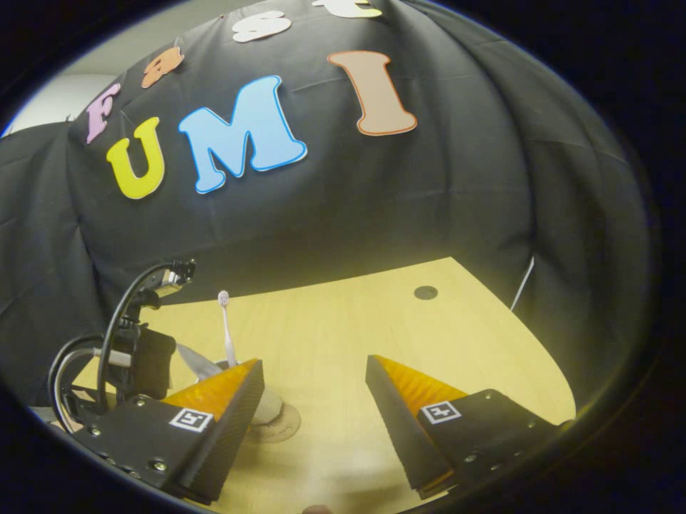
**Question:** Checking: how far is point [298, 180] from the coaster at [284, 427] (centimeters)?
**Answer:** 53.2

**Question:** Which is closer to where the photo was taken from, the coaster at [284, 427] or point [248, 282]?
**Answer:** coaster at [284, 427]

**Question:** Hey, which is nearer the camera, point [484, 209] or point [305, 414]?
**Answer:** point [305, 414]

**Question:** Tell me how far it is between point [305, 414] and point [248, 282]. (Unit: centimeters)
**Answer:** 48.6

**Question:** Roughly how far is point [484, 209] from point [407, 338] in the actual scene (centimeters)?
**Answer:** 39.9

**Question:** Give the depth of point [298, 180] relative to the camera. (Unit: centimeters)
**Answer:** 49.9

